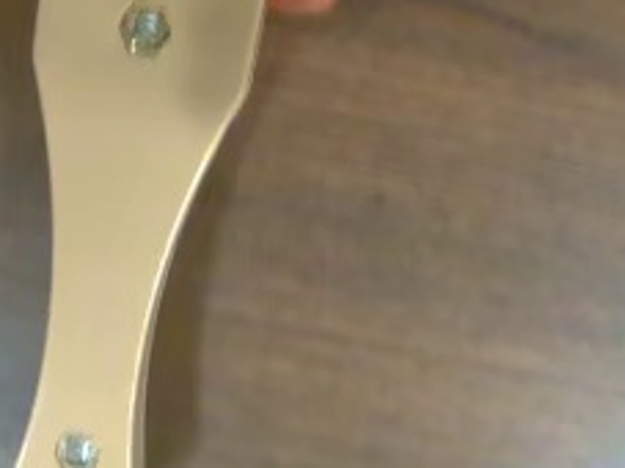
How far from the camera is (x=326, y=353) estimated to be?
0.168m

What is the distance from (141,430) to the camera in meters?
0.164

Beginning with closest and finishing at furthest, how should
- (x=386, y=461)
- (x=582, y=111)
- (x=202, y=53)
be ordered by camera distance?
(x=202, y=53)
(x=582, y=111)
(x=386, y=461)

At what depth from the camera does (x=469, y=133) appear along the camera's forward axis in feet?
0.509

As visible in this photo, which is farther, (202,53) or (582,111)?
(582,111)

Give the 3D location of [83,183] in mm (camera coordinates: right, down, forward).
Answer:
(-37, -8, 140)

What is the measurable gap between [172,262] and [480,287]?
0.056 meters

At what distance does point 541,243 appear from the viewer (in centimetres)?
16.2

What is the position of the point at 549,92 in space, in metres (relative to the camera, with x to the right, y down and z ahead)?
(0.039, -0.024, 0.153)

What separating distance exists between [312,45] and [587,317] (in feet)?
0.229

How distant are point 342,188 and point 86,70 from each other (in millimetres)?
49

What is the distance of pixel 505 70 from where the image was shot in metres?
0.152

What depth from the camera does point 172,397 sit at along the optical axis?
0.562ft

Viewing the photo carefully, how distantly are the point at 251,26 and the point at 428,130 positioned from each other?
39 mm

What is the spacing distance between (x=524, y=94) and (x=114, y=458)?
0.311ft

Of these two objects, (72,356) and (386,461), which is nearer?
(72,356)

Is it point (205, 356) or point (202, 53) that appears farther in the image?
point (205, 356)

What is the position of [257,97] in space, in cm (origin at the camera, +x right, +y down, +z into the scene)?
(-1.0, -2.3, 15.3)

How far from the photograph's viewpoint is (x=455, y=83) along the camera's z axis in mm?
153

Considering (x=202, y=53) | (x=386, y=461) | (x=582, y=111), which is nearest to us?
(x=202, y=53)

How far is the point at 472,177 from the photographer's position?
158 mm

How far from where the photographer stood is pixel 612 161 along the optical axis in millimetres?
157

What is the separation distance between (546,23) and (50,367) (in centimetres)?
10.1
